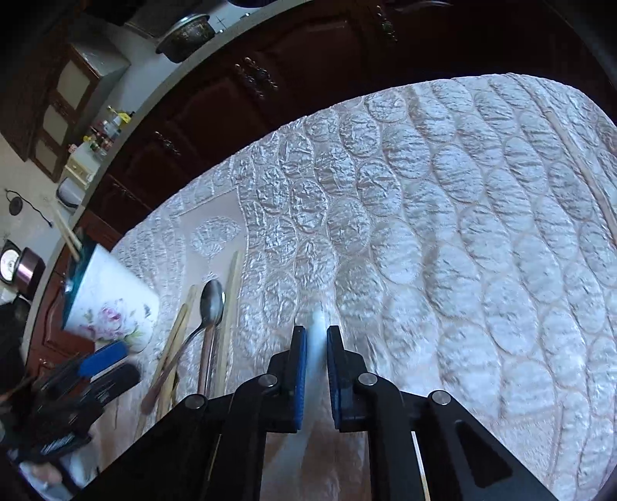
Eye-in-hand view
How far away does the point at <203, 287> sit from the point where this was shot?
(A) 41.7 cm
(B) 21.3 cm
(B)
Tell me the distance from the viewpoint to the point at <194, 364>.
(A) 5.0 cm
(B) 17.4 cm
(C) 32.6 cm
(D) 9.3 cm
(B)
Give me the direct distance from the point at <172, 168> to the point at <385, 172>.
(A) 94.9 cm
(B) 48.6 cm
(A)
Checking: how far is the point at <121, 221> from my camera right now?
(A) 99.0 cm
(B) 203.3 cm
(A)
